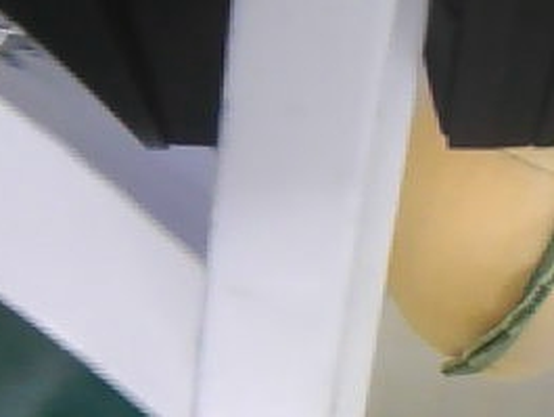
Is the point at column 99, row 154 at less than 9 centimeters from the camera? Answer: No.
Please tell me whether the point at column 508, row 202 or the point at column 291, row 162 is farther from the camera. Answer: The point at column 508, row 202.
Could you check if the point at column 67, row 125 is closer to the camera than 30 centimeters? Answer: Yes.
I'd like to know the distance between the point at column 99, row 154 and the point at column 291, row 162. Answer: About 9.6 centimeters.
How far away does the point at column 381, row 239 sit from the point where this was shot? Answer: About 9.7 centimeters.
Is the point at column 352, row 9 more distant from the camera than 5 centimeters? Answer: Yes.
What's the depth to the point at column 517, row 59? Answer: About 9.5 centimeters.
